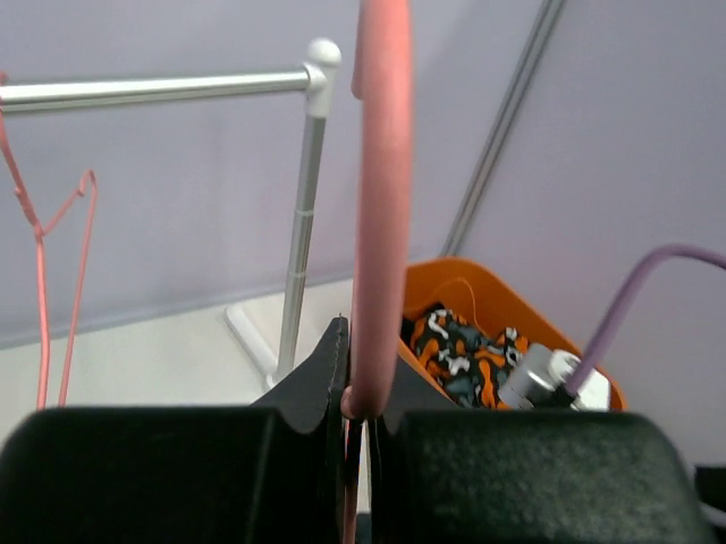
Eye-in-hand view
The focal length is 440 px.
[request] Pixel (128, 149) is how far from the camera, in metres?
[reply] Roughly 0.591 metres.
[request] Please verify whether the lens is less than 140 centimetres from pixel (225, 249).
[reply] Yes
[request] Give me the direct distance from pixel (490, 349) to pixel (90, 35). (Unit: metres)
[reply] About 0.626 metres.
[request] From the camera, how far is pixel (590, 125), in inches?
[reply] About 30.8 inches.
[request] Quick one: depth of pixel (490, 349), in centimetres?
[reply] 61.8 centimetres, roughly.
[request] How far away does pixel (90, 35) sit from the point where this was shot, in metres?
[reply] 0.493 metres, roughly.
